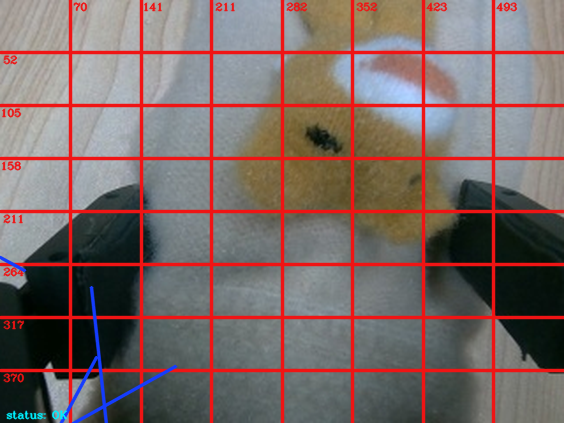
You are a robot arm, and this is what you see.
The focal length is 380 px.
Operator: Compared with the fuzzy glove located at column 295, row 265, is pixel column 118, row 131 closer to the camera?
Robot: Nope.
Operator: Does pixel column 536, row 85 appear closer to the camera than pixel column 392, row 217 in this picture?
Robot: Nope.
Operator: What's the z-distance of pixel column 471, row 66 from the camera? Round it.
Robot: Approx. 11 centimetres.
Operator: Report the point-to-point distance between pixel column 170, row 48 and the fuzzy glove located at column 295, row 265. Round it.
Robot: Approx. 9 centimetres.
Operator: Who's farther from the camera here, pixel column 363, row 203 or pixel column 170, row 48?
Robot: Pixel column 170, row 48.
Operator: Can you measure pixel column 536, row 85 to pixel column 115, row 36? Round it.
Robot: Approx. 14 centimetres.
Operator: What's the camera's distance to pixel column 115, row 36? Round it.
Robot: Approx. 12 centimetres.
